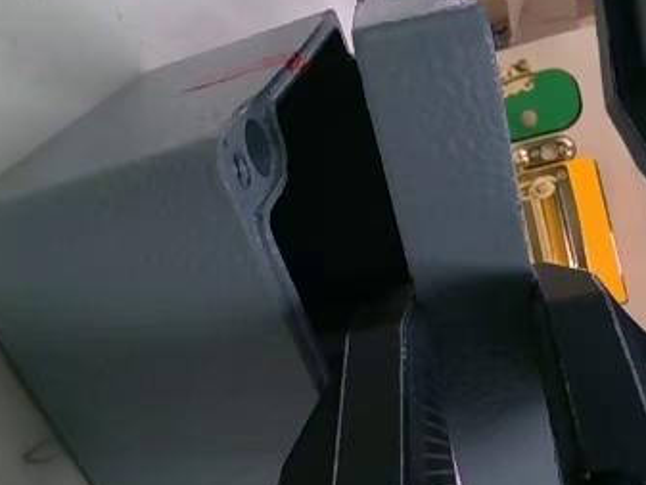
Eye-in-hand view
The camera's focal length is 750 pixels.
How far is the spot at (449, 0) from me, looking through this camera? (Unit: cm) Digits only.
8.7
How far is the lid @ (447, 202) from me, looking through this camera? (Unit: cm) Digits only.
9.0
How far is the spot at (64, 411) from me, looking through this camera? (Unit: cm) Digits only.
10.7
